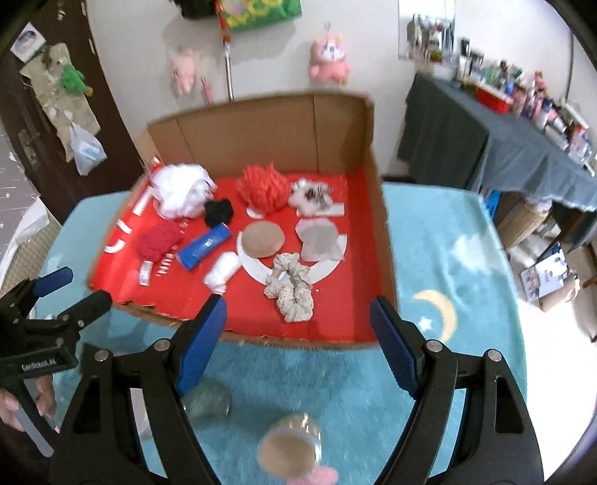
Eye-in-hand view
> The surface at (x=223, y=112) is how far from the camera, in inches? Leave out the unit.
11.1
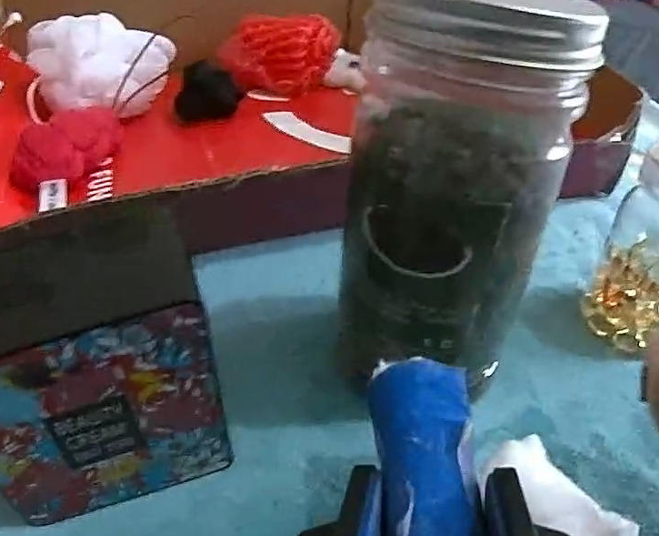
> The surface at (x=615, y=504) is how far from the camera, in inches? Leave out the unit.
5.7
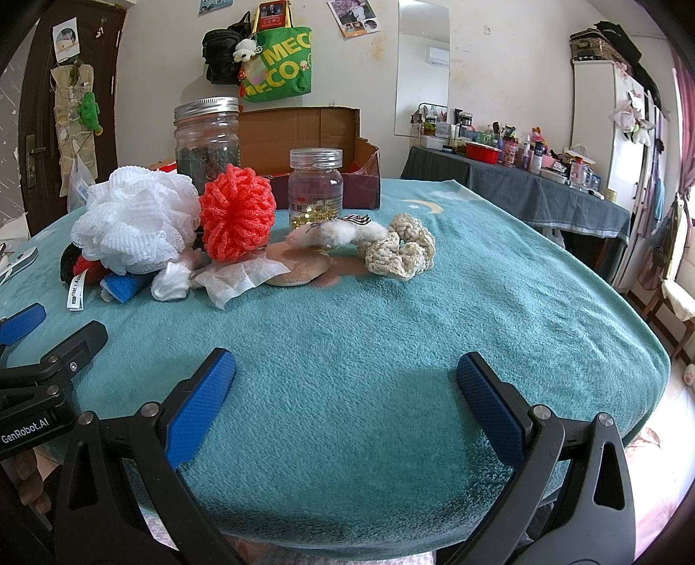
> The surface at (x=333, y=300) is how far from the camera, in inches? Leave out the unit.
6.1
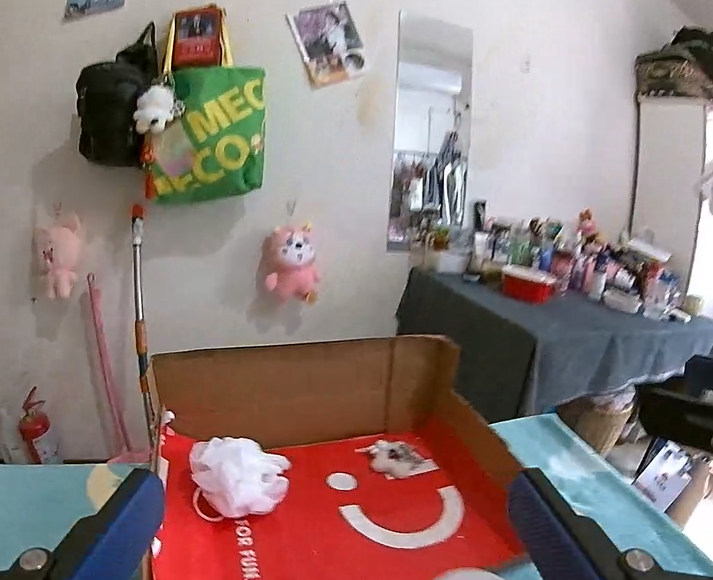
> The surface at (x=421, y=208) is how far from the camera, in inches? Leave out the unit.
56.6
